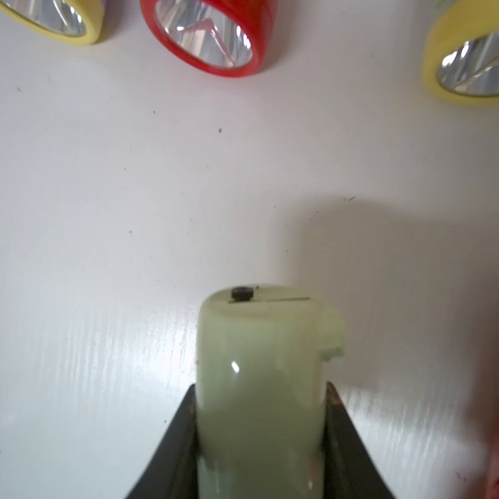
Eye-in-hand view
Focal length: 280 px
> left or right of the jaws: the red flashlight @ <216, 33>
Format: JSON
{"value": "left"}
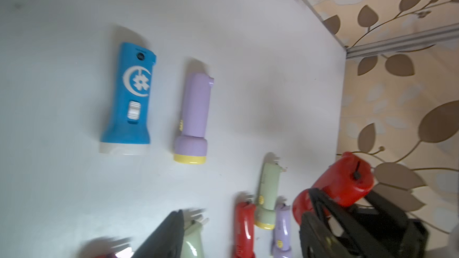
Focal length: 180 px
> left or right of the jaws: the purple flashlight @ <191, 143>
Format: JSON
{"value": "left"}
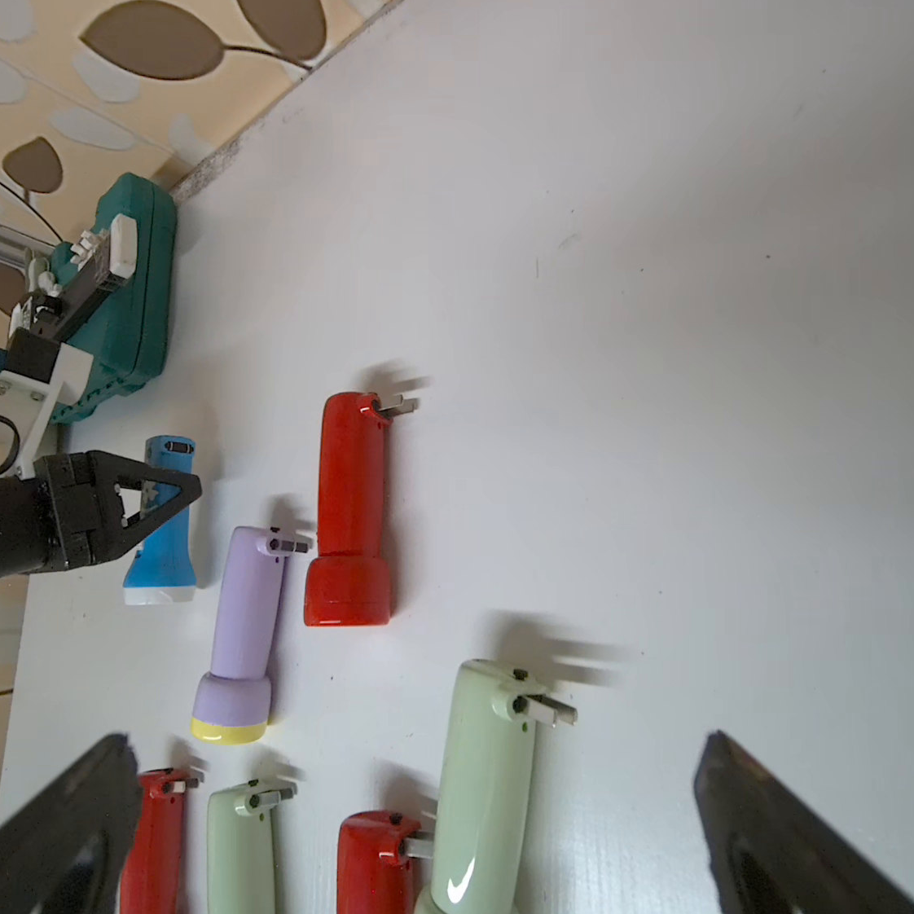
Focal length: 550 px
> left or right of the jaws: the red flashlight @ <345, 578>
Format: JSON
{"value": "left"}
